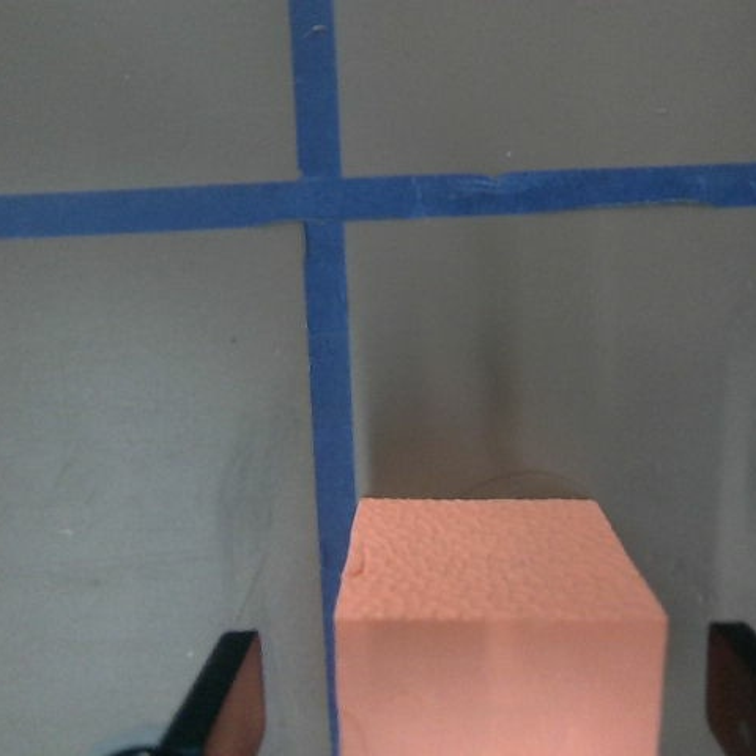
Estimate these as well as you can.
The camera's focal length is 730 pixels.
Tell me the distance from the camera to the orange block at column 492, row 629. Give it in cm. 12.7
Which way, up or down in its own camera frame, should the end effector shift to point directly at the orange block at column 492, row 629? up
